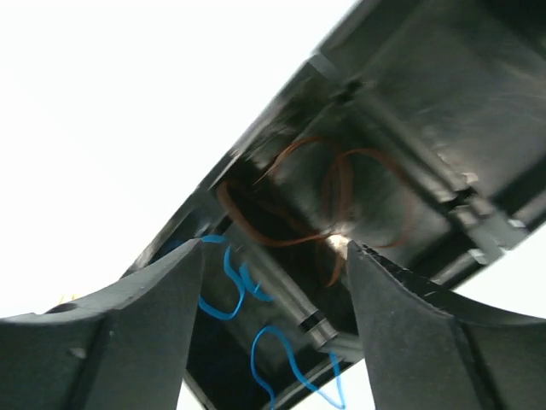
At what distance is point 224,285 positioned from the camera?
327 mm

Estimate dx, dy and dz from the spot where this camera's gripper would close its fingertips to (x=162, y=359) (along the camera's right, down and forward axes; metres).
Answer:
(-0.033, 0.028, -0.051)

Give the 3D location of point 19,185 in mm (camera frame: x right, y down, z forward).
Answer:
(-324, -27, 414)

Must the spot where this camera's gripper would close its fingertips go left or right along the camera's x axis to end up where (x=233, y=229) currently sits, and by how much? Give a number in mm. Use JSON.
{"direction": "left", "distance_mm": 29}

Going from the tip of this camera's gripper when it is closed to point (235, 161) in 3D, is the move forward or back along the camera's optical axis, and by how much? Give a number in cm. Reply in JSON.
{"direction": "forward", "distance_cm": 7.7}

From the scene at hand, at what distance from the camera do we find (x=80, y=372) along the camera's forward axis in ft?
0.197

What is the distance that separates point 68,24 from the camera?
0.363 meters

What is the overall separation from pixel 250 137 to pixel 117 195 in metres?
0.215

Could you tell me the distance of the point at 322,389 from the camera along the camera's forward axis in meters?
0.306

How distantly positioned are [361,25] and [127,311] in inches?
7.69

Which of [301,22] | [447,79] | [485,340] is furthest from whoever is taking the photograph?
[301,22]

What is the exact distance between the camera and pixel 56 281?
1.343ft

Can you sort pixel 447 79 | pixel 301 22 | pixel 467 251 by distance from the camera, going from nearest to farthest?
1. pixel 467 251
2. pixel 447 79
3. pixel 301 22

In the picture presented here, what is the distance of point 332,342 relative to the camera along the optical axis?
220 mm

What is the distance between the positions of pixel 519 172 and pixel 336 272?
6.13 inches

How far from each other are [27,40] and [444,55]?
44.5 cm

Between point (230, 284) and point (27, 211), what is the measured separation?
0.291m

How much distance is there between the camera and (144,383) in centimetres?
8.6

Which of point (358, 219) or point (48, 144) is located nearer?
point (358, 219)

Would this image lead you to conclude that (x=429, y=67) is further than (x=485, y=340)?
Yes

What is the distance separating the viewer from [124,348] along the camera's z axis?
7.5 cm

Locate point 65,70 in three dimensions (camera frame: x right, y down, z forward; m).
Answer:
(-0.238, -0.154, 0.371)

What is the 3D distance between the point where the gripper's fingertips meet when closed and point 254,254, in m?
0.083

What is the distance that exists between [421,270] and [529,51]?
17.0 cm

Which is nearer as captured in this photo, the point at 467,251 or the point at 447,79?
the point at 467,251

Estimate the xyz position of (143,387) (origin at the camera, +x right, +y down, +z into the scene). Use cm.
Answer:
(-3.4, 4.6, 8.5)

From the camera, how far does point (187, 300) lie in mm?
125
